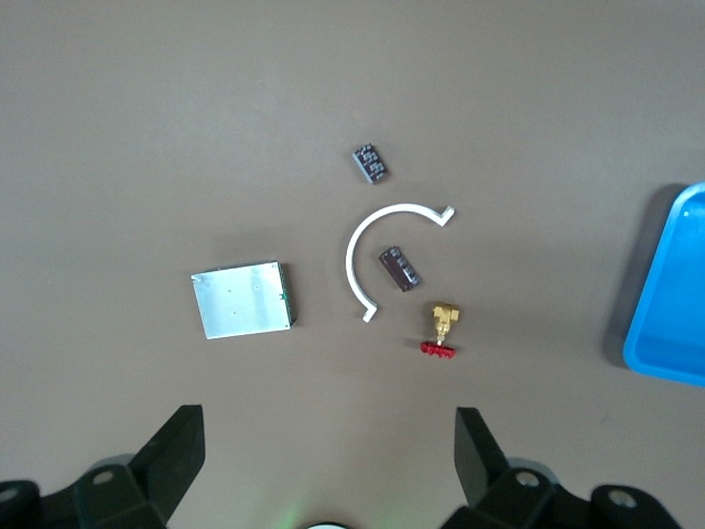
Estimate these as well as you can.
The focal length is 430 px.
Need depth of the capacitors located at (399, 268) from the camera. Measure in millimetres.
590 millimetres

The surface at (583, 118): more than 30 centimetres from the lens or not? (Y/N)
Y

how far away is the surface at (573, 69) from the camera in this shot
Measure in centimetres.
54 centimetres

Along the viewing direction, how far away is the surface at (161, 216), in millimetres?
635 millimetres

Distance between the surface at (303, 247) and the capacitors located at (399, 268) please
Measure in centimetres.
14 centimetres

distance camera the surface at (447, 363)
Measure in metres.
0.64 metres

